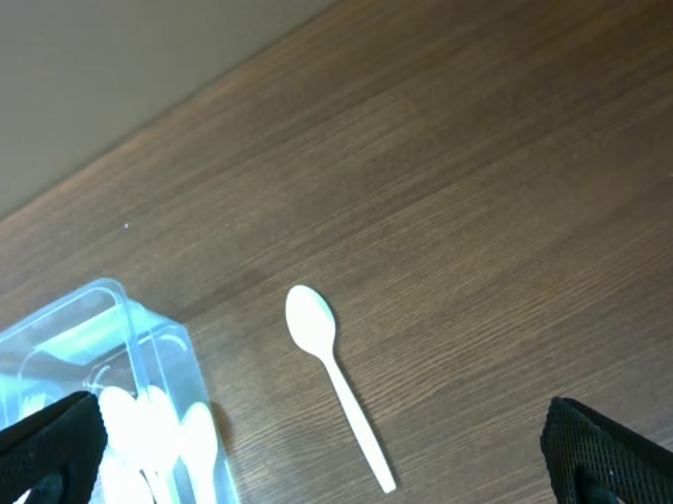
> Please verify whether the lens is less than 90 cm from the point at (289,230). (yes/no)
Yes
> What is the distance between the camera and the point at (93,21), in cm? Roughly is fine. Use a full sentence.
Relative to the camera, the point at (93,21) sits at a depth of 39 cm.
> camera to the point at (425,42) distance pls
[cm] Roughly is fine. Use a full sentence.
In camera coordinates, the point at (425,42) has a depth of 44 cm.
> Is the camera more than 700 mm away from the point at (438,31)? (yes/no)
No
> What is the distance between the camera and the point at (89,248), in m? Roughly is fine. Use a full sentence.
The camera sees the point at (89,248) at a depth of 0.46 m.
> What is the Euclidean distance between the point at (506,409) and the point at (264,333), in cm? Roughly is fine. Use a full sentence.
The straight-line distance between the point at (506,409) and the point at (264,333) is 19 cm.
